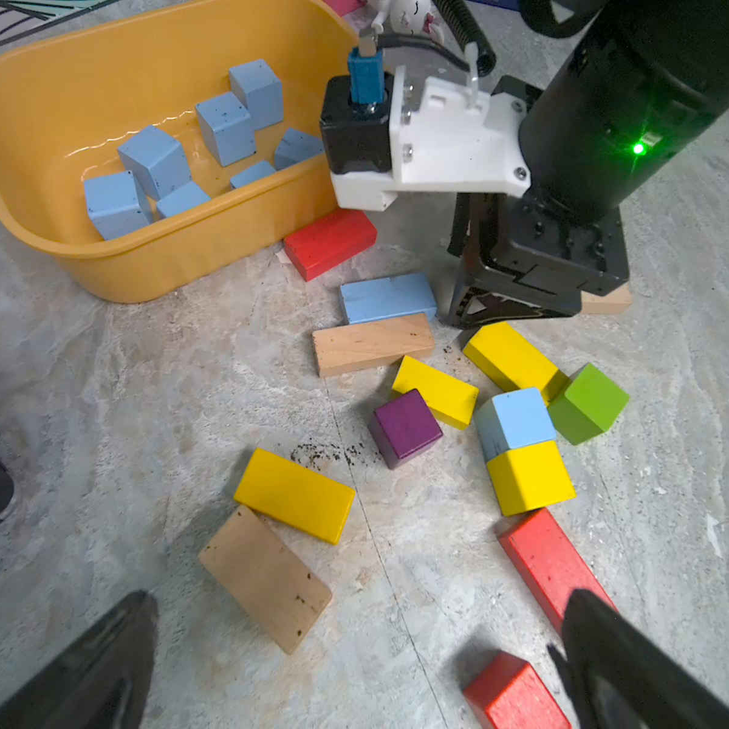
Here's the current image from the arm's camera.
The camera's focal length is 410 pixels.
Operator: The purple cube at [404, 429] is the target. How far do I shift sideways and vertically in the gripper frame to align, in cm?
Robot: The alignment correction needed for the purple cube at [404, 429] in the end effector's frame is 2.5cm right and 3.8cm down.
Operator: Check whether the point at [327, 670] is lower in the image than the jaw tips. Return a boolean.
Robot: True.
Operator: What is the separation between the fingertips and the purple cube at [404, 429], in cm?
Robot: The purple cube at [404, 429] lies roughly 13.0cm from the fingertips.
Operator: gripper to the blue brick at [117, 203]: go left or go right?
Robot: To line up with the blue brick at [117, 203], the gripper must shift left.
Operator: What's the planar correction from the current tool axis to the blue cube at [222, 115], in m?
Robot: In the gripper's own frame, pointing the fingers straight at the blue cube at [222, 115] calls for a shift of 0.098m left and 0.109m up.
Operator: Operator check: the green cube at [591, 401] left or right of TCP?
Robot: From the hand's current position, the green cube at [591, 401] is to the right.
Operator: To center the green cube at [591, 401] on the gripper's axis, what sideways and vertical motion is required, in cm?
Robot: To line the gripper up with the green cube at [591, 401] in its own frame, it should move 13.5cm right and 3.4cm down.
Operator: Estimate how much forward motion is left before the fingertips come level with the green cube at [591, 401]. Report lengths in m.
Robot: In the pointing direction, the distance still to close between the jaws and the green cube at [591, 401] is 0.142m.
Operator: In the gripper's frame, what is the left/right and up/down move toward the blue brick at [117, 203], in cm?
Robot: To center the blue brick at [117, 203] on the tool axis, the gripper moves 15.1cm left and 6.0cm up.
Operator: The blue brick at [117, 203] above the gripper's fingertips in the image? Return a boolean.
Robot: True.
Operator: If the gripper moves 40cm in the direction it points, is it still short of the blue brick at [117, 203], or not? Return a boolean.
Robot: false
